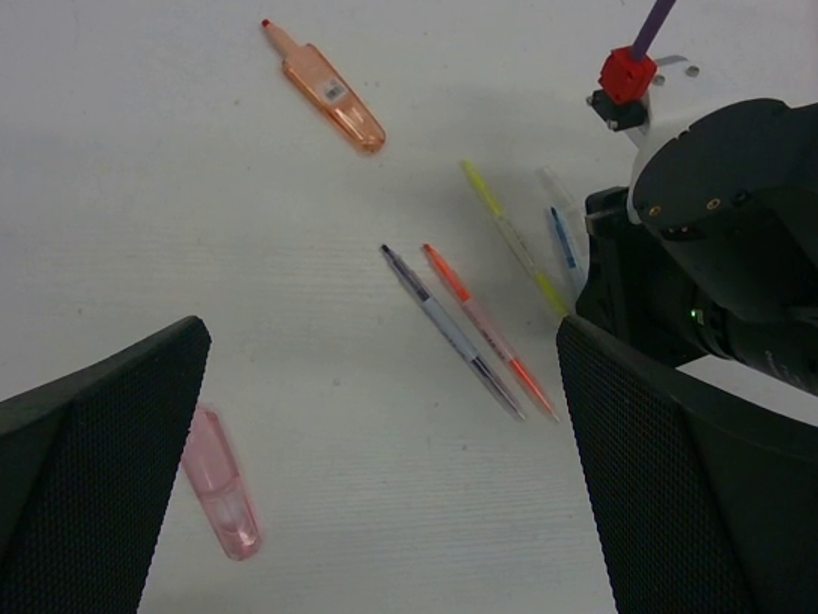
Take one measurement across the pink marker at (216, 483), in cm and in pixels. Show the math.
Physical size ≈ 2.6 cm
Endpoints: (194, 492), (240, 475)
Size in pixels = √((240 − 194)² + (492 − 475)²) = 49 px
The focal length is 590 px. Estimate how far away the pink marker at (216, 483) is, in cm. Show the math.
Depth = focal length × physical size ÷ size in pixels = 590 × 2.6 ÷ 49 = 31.3 cm
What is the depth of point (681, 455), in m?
0.086
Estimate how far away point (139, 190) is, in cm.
35.4
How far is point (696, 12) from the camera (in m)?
0.474
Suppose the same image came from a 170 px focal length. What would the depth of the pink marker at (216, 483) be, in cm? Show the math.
Depth = focal length × physical size ÷ size in pixels = 170 × 2.6 ÷ 49 = 9.0 cm
